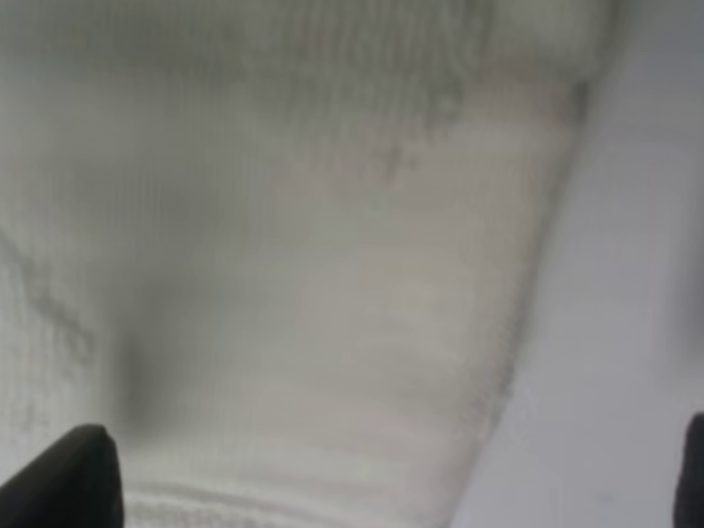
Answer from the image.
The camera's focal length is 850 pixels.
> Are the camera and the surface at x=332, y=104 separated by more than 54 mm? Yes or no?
Yes
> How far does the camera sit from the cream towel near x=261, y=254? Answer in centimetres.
Approx. 11.9 cm
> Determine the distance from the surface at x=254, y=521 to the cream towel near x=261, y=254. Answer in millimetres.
Approx. 51 mm
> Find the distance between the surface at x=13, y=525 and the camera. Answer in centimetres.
Approx. 9.3 cm
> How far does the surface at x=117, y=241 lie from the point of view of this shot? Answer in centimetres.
Approx. 11.7 cm
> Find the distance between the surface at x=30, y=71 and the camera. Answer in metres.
Approx. 0.106 m
